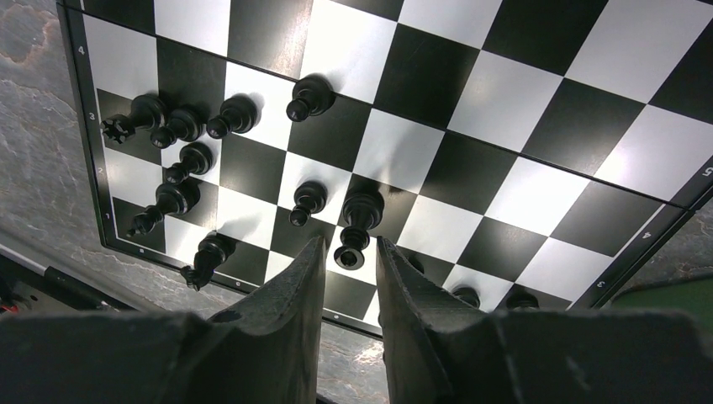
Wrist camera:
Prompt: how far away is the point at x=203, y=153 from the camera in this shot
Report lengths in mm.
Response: The depth is 172 millimeters.

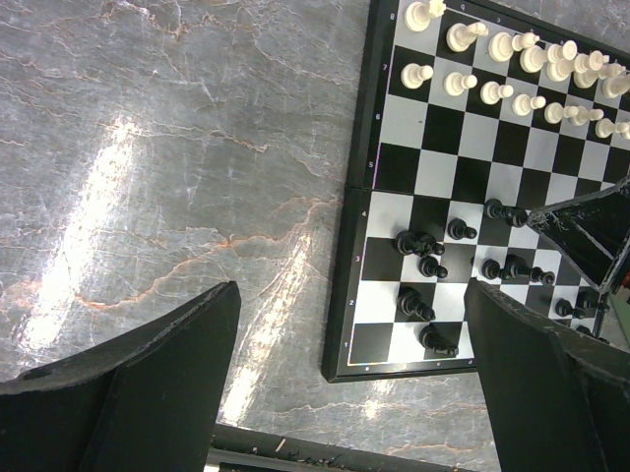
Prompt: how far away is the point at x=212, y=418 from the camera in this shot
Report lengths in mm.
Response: The depth is 123 millimeters.

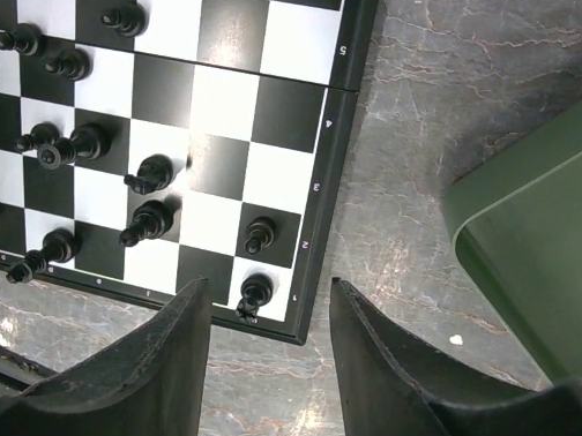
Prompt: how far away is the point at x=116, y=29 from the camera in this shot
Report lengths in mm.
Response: The depth is 232 millimeters.

